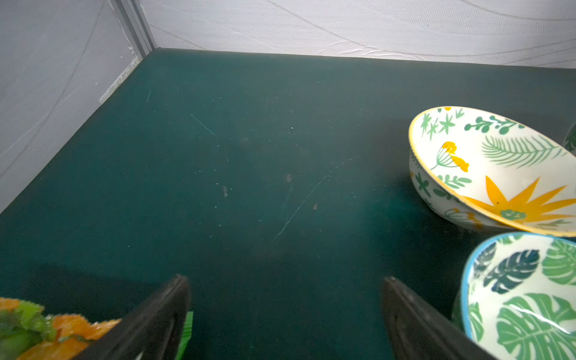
> Estimate the sideways and vertical offset of the yellow bowl at (493, 175) from the gripper's line of sight.
19.2cm right and 0.3cm up.
> How far ahead of the fingertips is the yellow bowl at (493, 175), measured along the gripper's pointing direction?
10.3cm.
